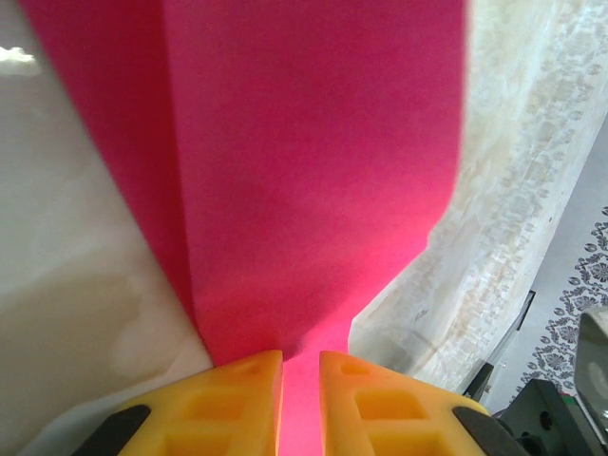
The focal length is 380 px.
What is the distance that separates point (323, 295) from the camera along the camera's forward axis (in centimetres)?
9.6

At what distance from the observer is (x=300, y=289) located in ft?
0.289

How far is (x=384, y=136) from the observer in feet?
0.307

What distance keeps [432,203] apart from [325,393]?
86 millimetres

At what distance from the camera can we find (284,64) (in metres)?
0.063

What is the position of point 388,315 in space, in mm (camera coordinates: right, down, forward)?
(35, 33, 145)

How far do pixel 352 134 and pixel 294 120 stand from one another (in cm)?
1.9

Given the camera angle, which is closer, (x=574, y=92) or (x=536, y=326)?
(x=574, y=92)

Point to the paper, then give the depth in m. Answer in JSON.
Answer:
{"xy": [313, 171], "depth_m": 0.078}

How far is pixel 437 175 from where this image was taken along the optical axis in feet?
0.416

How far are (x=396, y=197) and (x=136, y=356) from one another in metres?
0.079

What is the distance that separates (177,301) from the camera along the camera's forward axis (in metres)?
0.066

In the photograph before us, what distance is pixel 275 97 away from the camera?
6.5cm

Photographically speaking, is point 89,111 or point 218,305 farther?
point 218,305

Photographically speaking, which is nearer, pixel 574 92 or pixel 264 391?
pixel 264 391

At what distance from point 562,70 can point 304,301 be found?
0.215 metres

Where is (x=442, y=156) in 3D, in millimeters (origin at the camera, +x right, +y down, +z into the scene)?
(48, -25, 125)

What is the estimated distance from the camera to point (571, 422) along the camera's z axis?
126 millimetres
